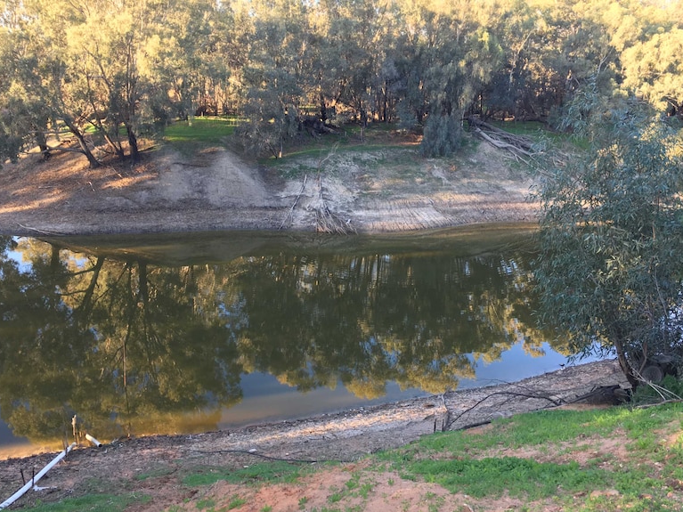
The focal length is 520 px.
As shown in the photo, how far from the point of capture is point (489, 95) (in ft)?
158

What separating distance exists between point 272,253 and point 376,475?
885 inches

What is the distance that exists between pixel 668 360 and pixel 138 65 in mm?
30144

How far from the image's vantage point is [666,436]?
27.4 feet

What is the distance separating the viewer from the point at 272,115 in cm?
3779

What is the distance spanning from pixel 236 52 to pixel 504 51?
74.4 feet

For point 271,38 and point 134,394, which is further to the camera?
point 271,38

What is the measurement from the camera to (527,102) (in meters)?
52.0

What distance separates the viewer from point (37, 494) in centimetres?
989

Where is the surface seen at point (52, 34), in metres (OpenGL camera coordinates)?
(-16.98, 13.01, -30.34)

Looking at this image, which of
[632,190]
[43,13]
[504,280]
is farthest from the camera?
[43,13]

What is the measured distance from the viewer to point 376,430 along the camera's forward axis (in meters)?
13.1

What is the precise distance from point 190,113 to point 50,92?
7800 mm

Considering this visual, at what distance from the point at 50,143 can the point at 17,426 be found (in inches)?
1361

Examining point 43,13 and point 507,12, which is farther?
point 507,12

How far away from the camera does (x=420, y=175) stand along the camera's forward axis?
39.9 metres

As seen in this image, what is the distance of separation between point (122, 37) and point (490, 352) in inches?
1066

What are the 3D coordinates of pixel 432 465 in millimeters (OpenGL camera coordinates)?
(1619, -3730, -9210)

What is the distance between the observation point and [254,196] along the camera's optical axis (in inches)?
1450

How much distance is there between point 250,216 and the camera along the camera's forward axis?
35.5 m

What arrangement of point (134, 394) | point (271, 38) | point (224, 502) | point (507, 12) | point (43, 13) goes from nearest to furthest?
point (224, 502) → point (134, 394) → point (43, 13) → point (271, 38) → point (507, 12)

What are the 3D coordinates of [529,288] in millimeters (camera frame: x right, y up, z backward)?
(8891, -1516, -24445)

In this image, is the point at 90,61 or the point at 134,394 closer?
the point at 134,394
